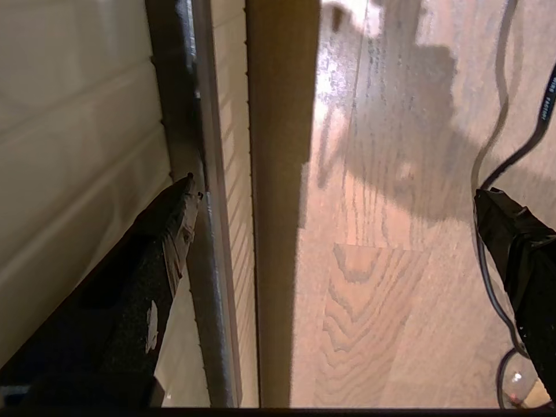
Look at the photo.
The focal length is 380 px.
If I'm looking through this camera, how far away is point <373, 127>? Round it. Roughly 0.37 m from the viewpoint.
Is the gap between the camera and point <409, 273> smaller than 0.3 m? No.
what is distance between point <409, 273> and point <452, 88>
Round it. approx 0.28 m
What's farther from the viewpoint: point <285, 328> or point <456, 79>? I'd go with point <285, 328>.
